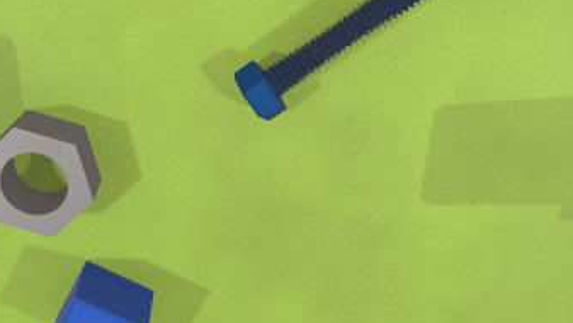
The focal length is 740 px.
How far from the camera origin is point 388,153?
19.0cm

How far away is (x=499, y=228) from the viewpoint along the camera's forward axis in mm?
201

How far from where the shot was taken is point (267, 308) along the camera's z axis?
20.5 cm

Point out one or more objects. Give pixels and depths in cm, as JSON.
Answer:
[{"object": "nut", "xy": [26, 199], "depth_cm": 17.9}]

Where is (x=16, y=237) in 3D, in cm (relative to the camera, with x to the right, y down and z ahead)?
(-7.2, 2.0, 19.0)

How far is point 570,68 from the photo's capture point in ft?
0.61

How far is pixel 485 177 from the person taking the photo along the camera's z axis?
0.20 metres

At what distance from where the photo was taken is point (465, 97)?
18.6 centimetres

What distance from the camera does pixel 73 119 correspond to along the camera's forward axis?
0.18m

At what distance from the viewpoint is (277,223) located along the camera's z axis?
195 mm
